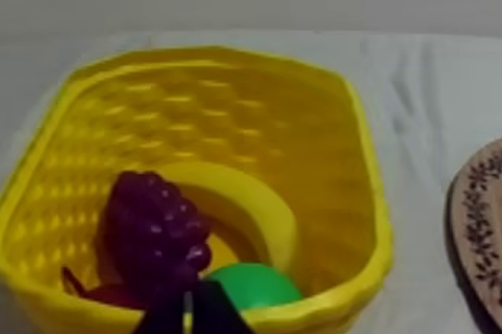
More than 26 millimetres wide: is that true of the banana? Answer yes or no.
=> Yes
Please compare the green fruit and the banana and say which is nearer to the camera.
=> The green fruit
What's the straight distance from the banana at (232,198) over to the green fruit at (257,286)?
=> 100 millimetres
